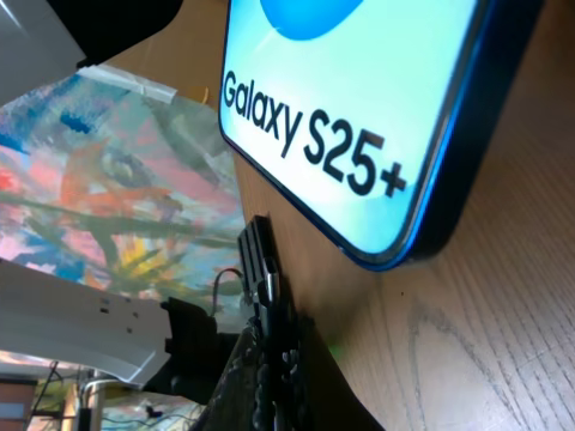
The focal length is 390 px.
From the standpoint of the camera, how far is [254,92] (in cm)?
8.3

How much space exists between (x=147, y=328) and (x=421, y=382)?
232 mm

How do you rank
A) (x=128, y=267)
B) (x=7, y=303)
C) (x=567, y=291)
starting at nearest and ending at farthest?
(x=567, y=291) → (x=7, y=303) → (x=128, y=267)

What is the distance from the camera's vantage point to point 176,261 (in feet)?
4.13

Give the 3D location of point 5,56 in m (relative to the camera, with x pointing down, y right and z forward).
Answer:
(-0.072, -0.128, 0.168)

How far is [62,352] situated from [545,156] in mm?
378

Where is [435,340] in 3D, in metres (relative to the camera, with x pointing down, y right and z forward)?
(0.097, 0.115, 0.308)

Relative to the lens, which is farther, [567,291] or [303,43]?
[567,291]

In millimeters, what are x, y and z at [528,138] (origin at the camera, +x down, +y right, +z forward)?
(-54, 169, 278)

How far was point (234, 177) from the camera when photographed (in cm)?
100.8

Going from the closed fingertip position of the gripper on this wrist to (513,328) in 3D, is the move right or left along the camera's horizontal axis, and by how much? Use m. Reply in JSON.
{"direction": "right", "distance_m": 0.154}

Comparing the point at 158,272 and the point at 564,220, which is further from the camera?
the point at 158,272

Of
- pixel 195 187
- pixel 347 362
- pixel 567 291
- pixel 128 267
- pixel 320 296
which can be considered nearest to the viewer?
pixel 567 291

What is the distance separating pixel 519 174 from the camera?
0.28 metres

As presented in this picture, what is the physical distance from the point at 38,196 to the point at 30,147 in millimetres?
161

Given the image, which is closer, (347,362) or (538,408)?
(538,408)

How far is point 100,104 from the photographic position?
2.567ft

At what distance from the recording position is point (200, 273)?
4.393ft

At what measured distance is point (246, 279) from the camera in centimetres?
53.0

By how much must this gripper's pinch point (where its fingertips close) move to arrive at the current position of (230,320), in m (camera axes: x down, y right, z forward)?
(0.095, -0.066, 0.382)

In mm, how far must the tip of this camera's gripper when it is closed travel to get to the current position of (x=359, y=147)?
62

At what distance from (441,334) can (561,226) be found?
0.371 feet

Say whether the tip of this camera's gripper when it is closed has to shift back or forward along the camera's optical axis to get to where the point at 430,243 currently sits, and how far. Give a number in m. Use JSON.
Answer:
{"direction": "back", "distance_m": 0.047}

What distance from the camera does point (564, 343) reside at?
0.779 ft

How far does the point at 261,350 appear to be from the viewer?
8.1 cm

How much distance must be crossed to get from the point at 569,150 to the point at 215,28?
0.63m

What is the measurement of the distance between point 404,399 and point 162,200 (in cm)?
84.9
